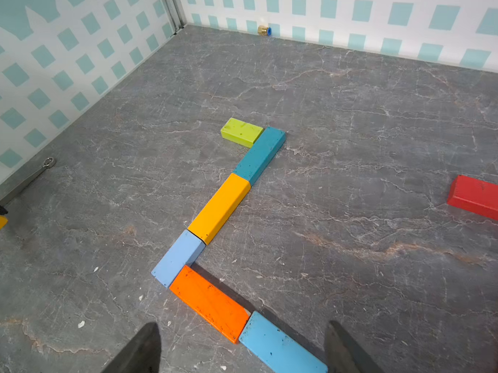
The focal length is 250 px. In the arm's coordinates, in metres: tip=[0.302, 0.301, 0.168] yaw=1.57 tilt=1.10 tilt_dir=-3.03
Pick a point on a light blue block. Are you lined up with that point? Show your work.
Light blue block: at (284, 359)
Going straight down, the gripper lands at: (276, 368)
Gap right in the image ≈ 0.007 m
Gap up in the image ≈ 0.007 m
Image right, in the arm's axes = (cos(yaw), sin(yaw)) = (cos(1.57), sin(1.57)) = (0.001, 1.000)
Image up, in the arm's axes = (-sin(yaw), cos(yaw)) = (-1.000, 0.001)
Move = gap right × image right + gap up × image up = 0.007 × (0.001, 1.000) + 0.007 × (-1.000, 0.001) = (-0.007, 0.007) m
Goal = tip + move = (0.302, 0.301) + (-0.007, 0.007) = (0.295, 0.308) m
Distance to move = √((-0.007)² + 0.007²) = 0.010 m
Lined up (within 0.02 m)? 0.010 < 0.02, so yes
